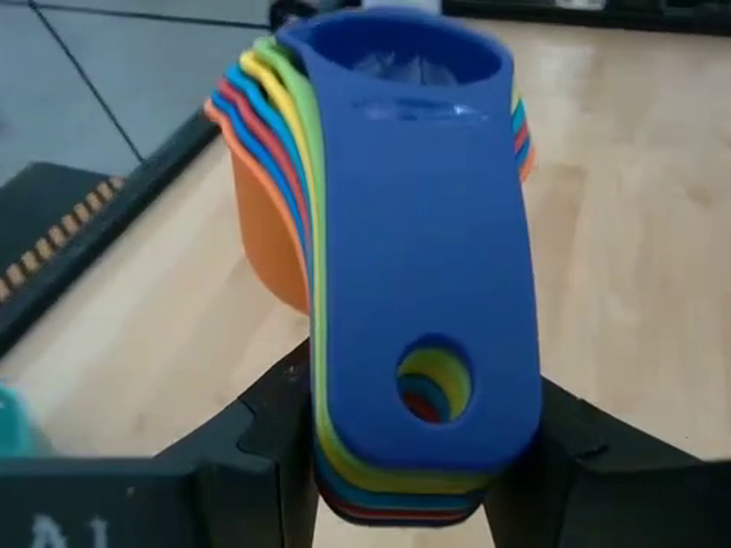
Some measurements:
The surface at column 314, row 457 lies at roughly 7.8 centimeters from the camera.
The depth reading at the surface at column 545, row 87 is 52.4 centimeters.
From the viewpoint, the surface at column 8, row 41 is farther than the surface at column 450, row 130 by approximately 289.2 centimeters.
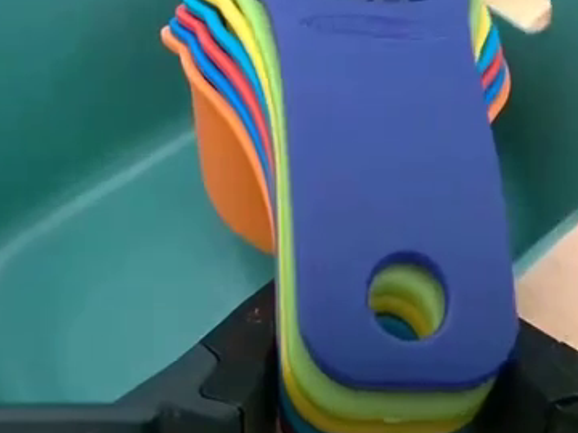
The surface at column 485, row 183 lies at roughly 7.8 centimeters from the camera.
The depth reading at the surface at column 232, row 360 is 7.1 centimeters.
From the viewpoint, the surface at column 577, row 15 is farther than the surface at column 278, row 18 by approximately 5.6 centimeters.
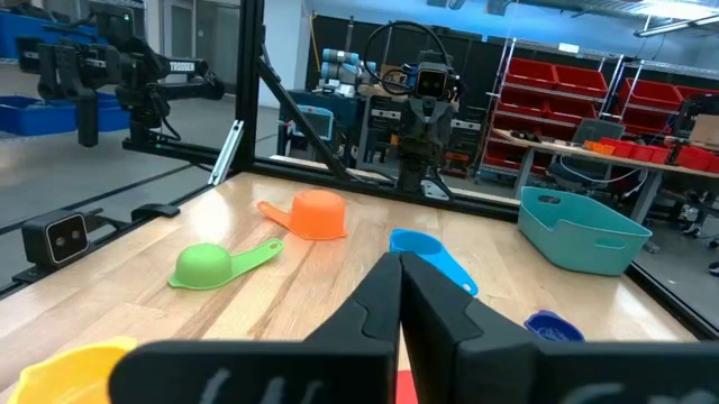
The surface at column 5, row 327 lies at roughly 28.8 centimeters from the camera.
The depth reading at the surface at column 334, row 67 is 275.0 centimeters.
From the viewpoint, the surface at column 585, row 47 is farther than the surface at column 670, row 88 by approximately 59.0 centimeters.
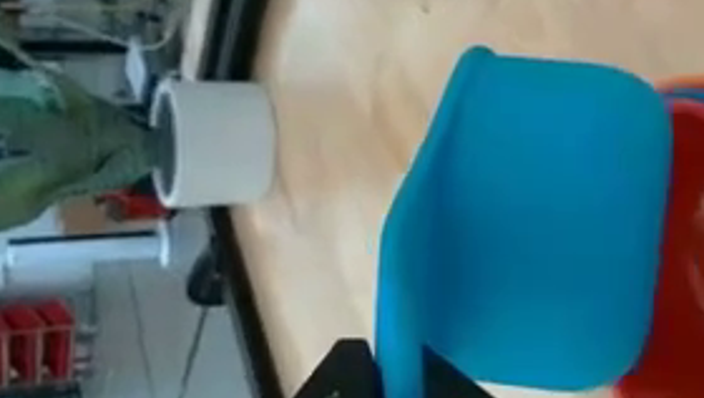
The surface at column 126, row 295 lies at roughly 509.3 centimeters from the camera.
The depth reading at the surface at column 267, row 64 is 62.1 centimeters.
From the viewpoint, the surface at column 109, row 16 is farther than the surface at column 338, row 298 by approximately 399.5 centimeters.
